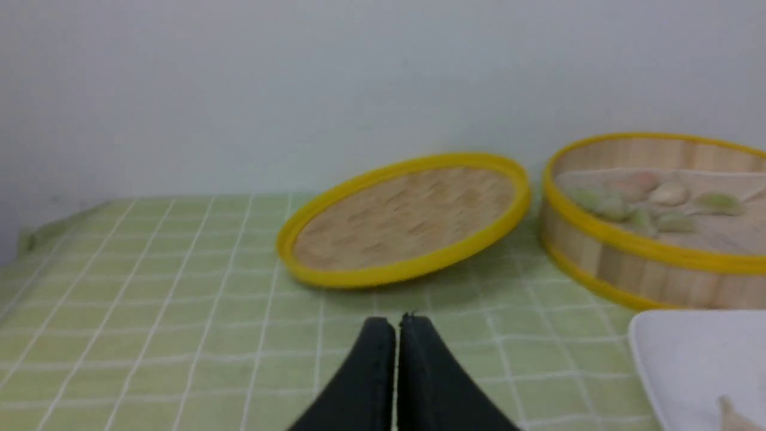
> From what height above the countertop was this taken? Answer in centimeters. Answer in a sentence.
It's 30.6 cm up.
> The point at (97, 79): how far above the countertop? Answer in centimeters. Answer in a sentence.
It's 14.7 cm up.
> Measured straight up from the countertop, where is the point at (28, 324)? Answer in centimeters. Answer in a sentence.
It's 0.0 cm up.
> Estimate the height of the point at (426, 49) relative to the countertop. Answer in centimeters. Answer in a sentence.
It's 16.6 cm up.
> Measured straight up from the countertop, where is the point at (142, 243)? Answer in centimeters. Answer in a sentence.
Its height is 0.0 cm.
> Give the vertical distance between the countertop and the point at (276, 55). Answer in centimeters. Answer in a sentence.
It's 16.6 cm up.
